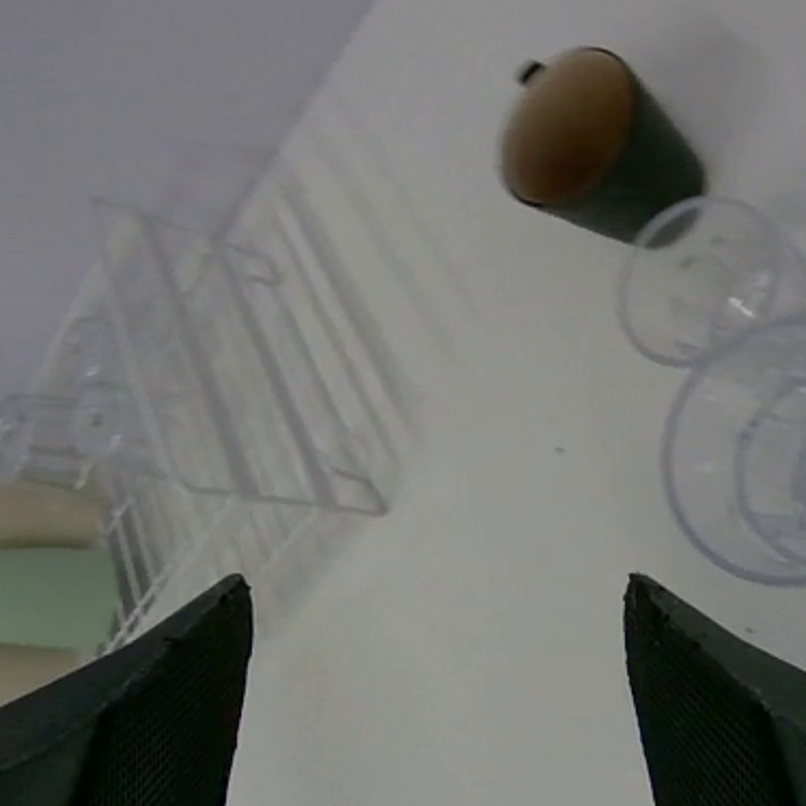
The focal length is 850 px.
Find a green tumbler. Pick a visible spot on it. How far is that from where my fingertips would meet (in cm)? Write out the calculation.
Where the fingertips would meet: pixel (435, 589), depth ≈ 14.9 cm
Green tumbler: pixel (16, 598), depth ≈ 59.2 cm
Ahead = object depth - fingertip depth = 59.2 - 14.9 = 44.3 cm
Right of the fingertips ≈ -30.2 cm
Down from the fingertips ≈ 6.8 cm
Total distance = √(ahead² + right² + down²) = √(44.3² + (-30.2)² + 6.8²) = 54.0 cm
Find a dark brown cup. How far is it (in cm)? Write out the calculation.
Location: (595, 156)
Opposite edges: (518, 199), (654, 101)
Span in the image = √((654 - 518)² + (199 - 101)²) = 168 px
Physical span ≈ 6.6 cm
Depth = focal length × physical span / span in the image = 850 × 6.6 / 168 = 33.4 cm
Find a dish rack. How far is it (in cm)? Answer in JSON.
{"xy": [251, 417], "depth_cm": 60.2}
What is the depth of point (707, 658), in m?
0.102
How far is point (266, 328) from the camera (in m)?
0.602
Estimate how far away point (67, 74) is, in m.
0.558
